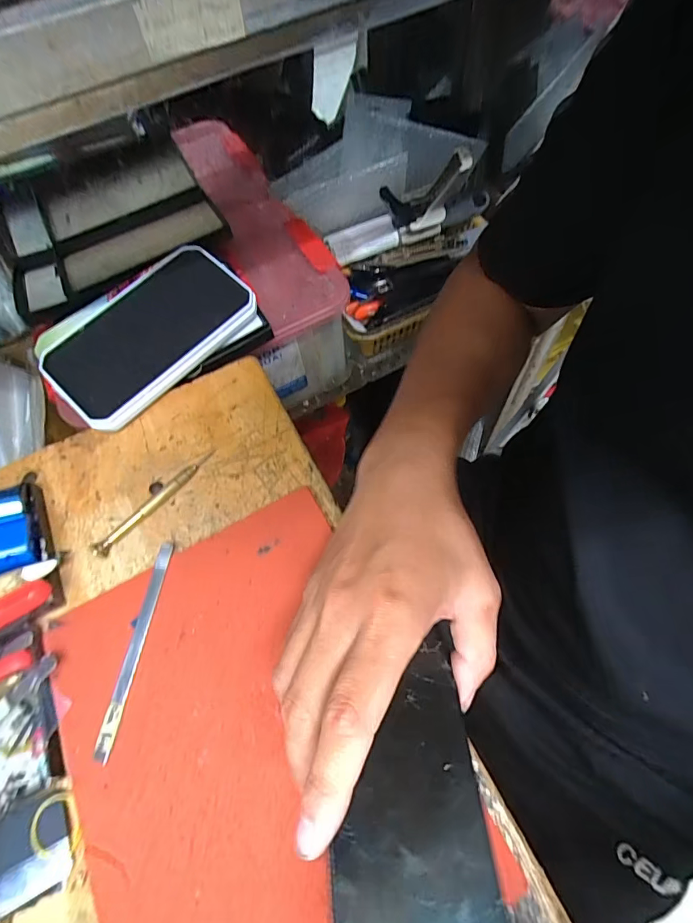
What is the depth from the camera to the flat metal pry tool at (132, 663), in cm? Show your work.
Opposite edges: (166, 543), (99, 762)
Actual size parallel to the image plane ~ 14.9 cm
Size in the image = sqrt((166 - 99)**2 + (762 - 543)**2) = 229 px
Focal length ~ 440 px
Distance from the camera = focal length * actual size / size in the image = 440 * 14.9 / 229 = 28.6 cm
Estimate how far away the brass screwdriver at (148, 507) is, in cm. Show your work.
Opposite edges: (94, 555), (211, 451)
Actual size parallel to the image plane ~ 11.8 cm
Size in the image = sqrt((211 - 94)**2 + (555 - 451)**2) = 157 px
Distance from the camera = focal length * actual size / size in the image = 440 * 11.8 / 157 = 33.1 cm
